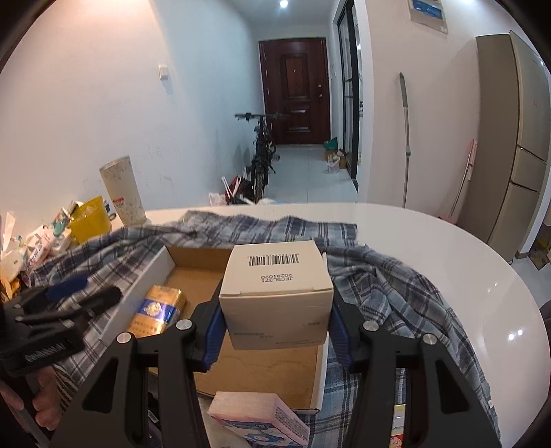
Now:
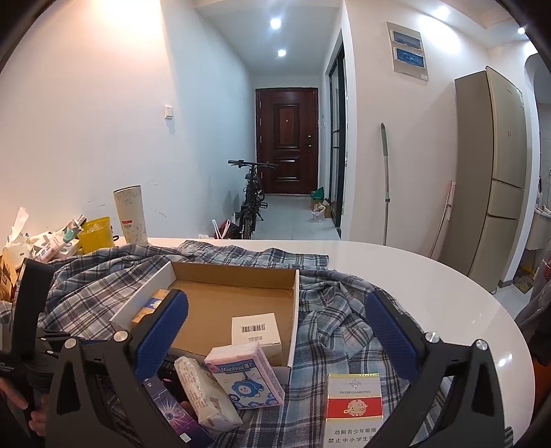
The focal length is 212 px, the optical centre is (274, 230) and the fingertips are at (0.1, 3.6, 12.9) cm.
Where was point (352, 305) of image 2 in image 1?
[392, 301]
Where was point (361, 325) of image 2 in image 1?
[403, 331]
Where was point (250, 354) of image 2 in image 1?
[266, 417]
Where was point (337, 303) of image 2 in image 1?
[375, 301]
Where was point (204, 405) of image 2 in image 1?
out of view
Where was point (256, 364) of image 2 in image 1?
[274, 425]
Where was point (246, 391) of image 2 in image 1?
[264, 439]
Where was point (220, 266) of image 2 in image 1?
[226, 250]
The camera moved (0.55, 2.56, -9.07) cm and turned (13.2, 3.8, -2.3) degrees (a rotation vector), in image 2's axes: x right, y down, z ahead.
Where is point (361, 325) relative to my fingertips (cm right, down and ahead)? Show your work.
In image 1: (403, 331)
Lens distortion: too large to triangulate
Depth by eye ≈ 24.8 cm
Right of the camera ≈ 11.8 cm
Down from the camera ≈ 12.9 cm
Offset = (right, down, depth) − fingertips = (11.8, 12.9, 24.8) − (0.1, 3.6, 12.9) = (11.7, 9.3, 11.9) cm
Is that point where the fingertips would close? no
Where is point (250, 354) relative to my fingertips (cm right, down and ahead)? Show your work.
In image 1: (266, 417)
Lens distortion: too large to triangulate
Depth by eye ≈ 15.1 cm
Right of the camera ≈ -2.0 cm
Down from the camera ≈ 10.1 cm
Offset = (right, down, depth) − fingertips = (-2.0, 10.1, 15.1) − (0.1, 3.6, 12.9) = (-2.1, 6.5, 2.2) cm
Is that point where the fingertips would close? no
